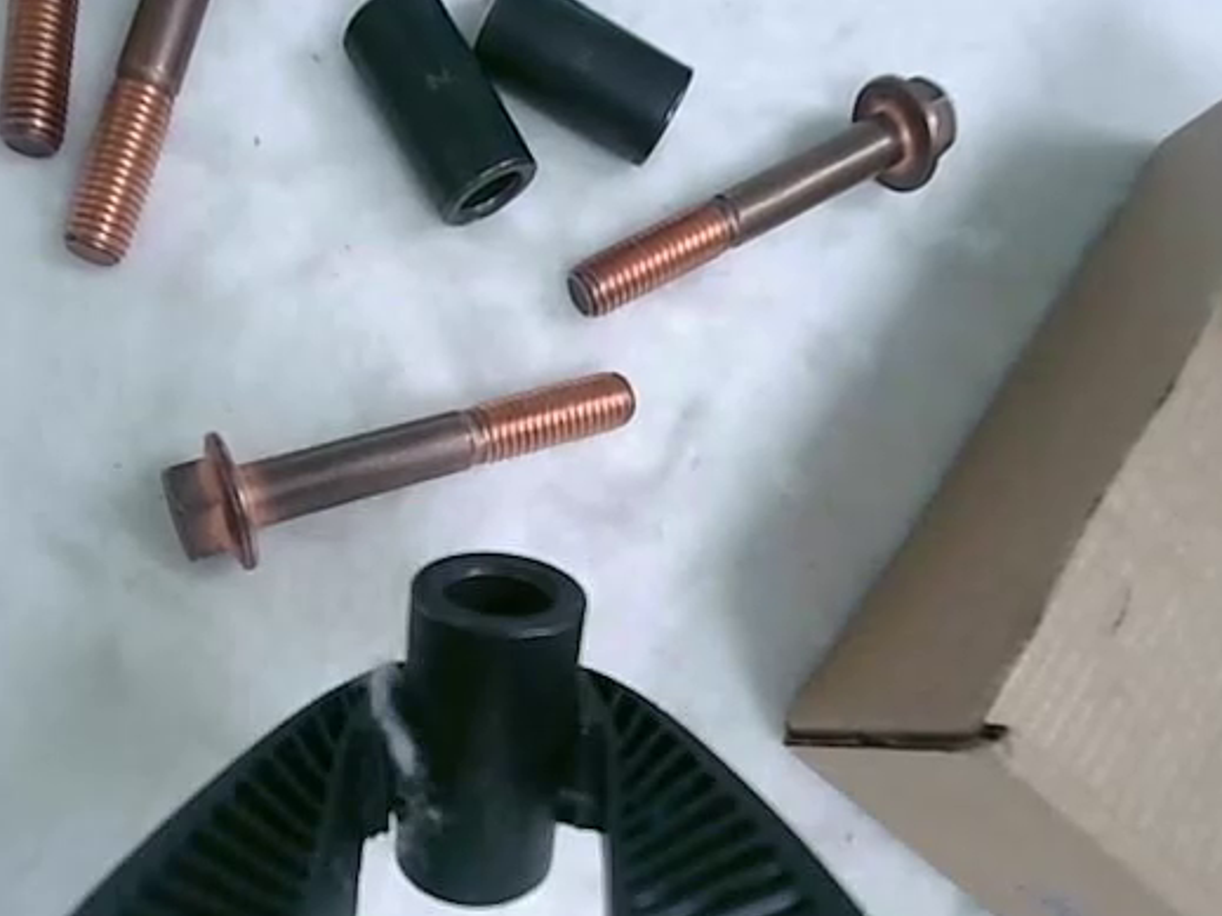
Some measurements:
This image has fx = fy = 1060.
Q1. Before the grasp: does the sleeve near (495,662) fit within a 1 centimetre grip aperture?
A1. no

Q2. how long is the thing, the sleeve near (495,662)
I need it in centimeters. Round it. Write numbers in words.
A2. four centimetres

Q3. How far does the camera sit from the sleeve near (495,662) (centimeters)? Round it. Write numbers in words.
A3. eleven centimetres

